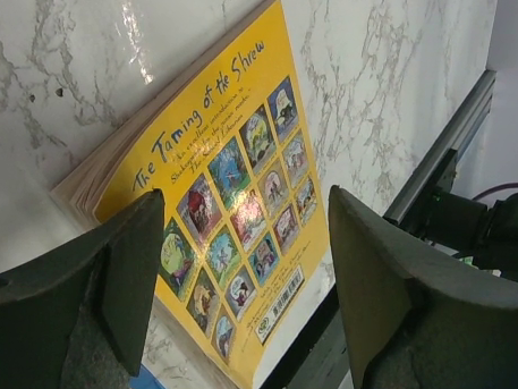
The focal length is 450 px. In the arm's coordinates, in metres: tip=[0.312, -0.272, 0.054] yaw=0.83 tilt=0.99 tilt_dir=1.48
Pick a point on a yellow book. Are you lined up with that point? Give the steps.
Yellow book: at (219, 142)
Spot straight below the gripper: (173, 172)
Error right in the picture ≈ 0.028 m
Error up in the picture ≈ 0.003 m
Picture right, in the arm's axes = (cos(yaw), sin(yaw)) = (cos(0.83), sin(0.83)) = (0.675, 0.738)
Picture up, in the arm's axes = (-sin(yaw), cos(yaw)) = (-0.738, 0.675)
Move = error right * picture right + error up * picture up = 0.028 * (0.675, 0.738) + 0.003 * (-0.738, 0.675) = (0.017, 0.023) m
Goal = tip + move = (0.312, -0.272) + (0.017, 0.023) = (0.329, -0.249) m
Length of the move = sqrt(0.017^2 + 0.023^2) = 0.029 m
Lined up (within 0.02 m)? 0.029 >= 0.02, so no
